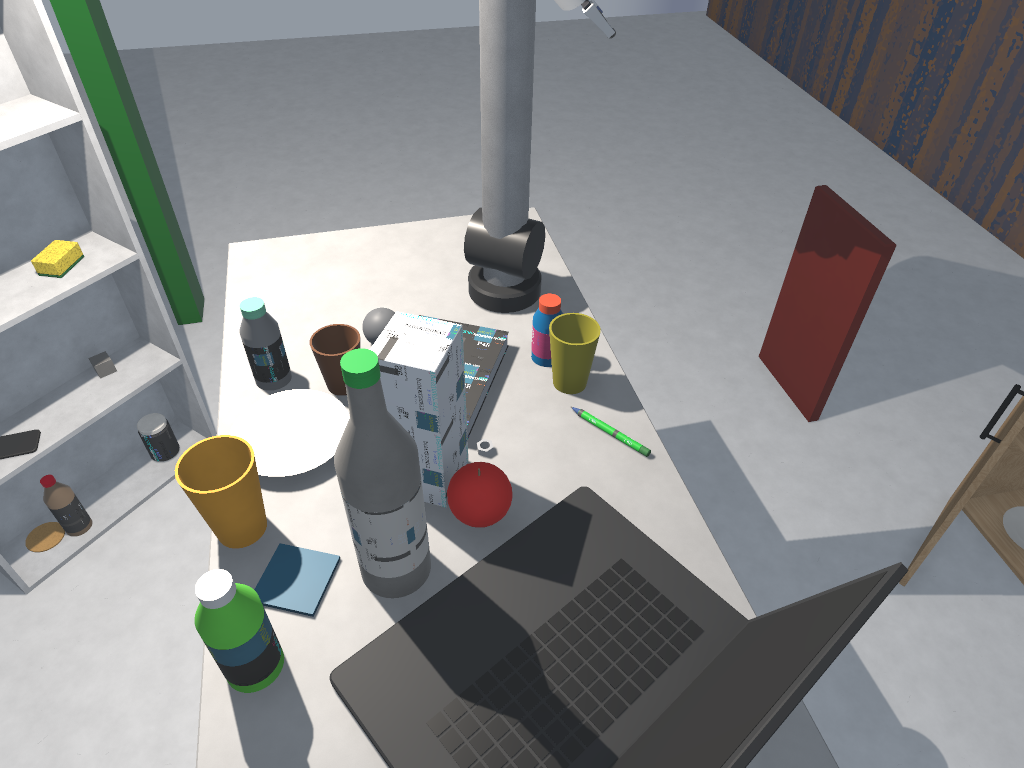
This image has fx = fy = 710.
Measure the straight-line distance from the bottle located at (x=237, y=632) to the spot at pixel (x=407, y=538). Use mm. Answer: 168 mm
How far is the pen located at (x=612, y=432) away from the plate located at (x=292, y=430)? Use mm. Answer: 412 mm
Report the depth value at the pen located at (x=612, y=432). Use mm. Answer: 914 mm
